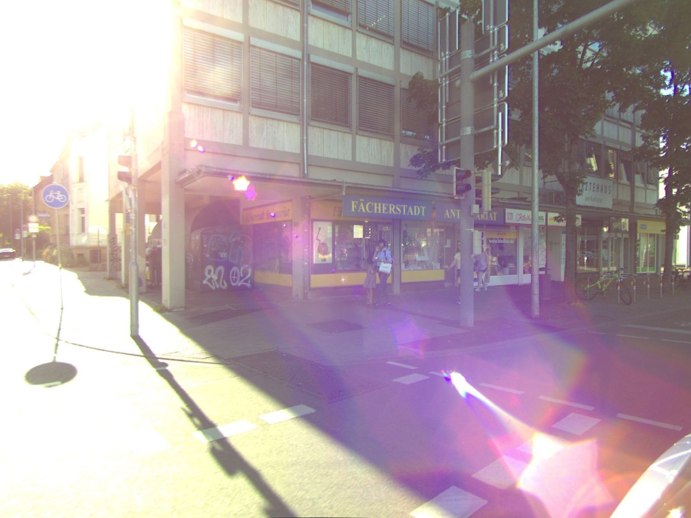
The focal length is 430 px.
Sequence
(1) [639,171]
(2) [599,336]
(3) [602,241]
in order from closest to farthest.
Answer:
(2) [599,336] < (3) [602,241] < (1) [639,171]

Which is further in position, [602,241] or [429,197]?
[602,241]

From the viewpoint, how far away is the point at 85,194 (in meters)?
30.2

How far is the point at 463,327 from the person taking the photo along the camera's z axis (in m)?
8.76

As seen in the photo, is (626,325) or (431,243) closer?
(626,325)

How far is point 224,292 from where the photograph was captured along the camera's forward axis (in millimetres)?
13261

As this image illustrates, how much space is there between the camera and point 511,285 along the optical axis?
16.9 m

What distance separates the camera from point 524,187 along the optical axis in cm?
1864

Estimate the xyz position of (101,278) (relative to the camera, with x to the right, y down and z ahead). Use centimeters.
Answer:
(-1133, 88, 1927)

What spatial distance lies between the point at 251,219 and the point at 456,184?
27.4ft

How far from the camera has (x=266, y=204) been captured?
14.0 meters

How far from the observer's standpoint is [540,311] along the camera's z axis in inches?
408

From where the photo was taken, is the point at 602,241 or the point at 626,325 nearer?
the point at 626,325

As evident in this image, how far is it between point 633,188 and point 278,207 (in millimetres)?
21418

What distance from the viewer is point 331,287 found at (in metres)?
12.9

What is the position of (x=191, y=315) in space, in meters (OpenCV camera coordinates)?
(-3.41, 1.21, 9.33)

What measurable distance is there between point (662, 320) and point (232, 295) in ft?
35.3

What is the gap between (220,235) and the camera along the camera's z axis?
14.0 m

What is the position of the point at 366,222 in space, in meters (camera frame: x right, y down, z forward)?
(0.71, -1.19, 14.51)

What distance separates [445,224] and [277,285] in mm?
6543

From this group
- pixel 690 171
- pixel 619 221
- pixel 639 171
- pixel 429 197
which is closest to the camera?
pixel 429 197

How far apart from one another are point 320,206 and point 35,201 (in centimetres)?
8101

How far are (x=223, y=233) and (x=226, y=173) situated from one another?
5480mm
